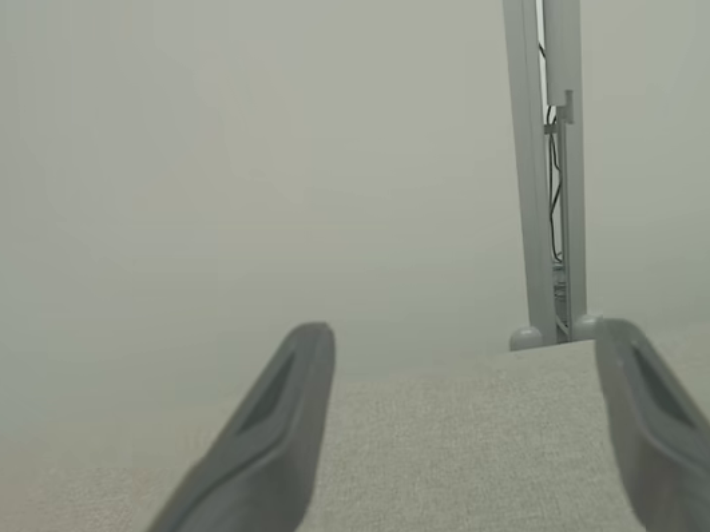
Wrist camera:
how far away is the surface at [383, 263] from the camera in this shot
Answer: 29.1 inches
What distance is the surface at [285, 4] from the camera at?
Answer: 25.6 inches
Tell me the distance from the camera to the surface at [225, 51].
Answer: 26.4 inches
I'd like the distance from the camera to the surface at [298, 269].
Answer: 29.5 inches
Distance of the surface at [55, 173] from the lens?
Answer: 28.9 inches
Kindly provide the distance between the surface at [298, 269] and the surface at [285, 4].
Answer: 10.7 inches
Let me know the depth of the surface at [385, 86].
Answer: 26.3 inches
